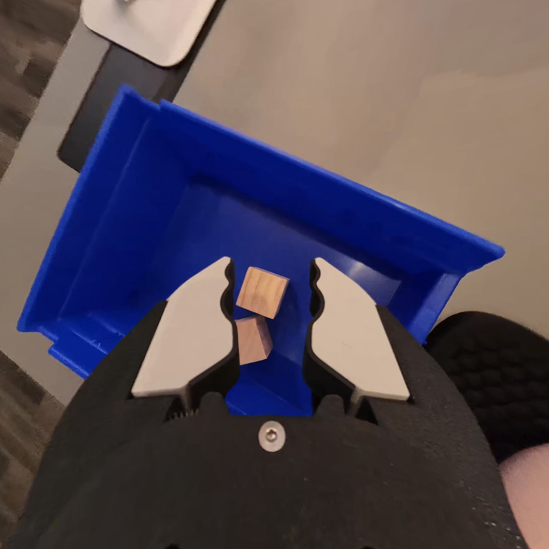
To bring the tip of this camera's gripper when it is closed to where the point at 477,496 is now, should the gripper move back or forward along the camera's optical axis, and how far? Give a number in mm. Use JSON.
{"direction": "back", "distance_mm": 99}

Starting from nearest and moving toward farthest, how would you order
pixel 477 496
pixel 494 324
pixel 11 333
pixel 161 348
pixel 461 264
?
pixel 477 496, pixel 161 348, pixel 461 264, pixel 494 324, pixel 11 333

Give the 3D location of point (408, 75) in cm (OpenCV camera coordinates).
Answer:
(13.5, -20.1, 23.2)

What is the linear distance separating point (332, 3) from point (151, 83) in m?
0.223

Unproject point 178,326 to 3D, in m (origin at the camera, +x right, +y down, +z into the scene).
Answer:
(-0.034, 0.018, 0.081)

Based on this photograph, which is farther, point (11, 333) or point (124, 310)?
point (11, 333)

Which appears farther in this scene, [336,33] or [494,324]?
[336,33]

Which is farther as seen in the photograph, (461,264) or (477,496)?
(461,264)

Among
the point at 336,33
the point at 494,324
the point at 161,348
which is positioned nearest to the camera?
the point at 161,348

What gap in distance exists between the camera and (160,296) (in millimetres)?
276

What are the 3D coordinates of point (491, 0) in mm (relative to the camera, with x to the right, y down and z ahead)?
(206, -261, 219)

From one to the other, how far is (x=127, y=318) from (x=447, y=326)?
329mm

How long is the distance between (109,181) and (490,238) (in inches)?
13.69

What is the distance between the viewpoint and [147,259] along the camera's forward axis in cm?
27.1

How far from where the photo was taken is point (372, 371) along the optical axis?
0.068 m

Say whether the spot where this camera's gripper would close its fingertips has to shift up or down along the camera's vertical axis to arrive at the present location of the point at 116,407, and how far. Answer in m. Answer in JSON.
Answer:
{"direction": "down", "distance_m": 0.041}

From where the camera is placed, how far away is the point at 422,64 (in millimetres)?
230

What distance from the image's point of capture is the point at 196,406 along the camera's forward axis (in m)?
0.066

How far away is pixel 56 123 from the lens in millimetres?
306

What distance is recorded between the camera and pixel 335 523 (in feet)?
0.127

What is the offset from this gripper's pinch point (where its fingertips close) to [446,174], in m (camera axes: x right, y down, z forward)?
(0.170, -0.090, 0.082)

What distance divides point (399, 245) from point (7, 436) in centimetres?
212.3

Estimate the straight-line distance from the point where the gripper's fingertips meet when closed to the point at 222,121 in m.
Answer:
0.217

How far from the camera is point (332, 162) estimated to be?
0.804ft

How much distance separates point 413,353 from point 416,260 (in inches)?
5.70

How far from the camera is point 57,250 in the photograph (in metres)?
0.184

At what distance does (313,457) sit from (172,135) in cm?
24.5
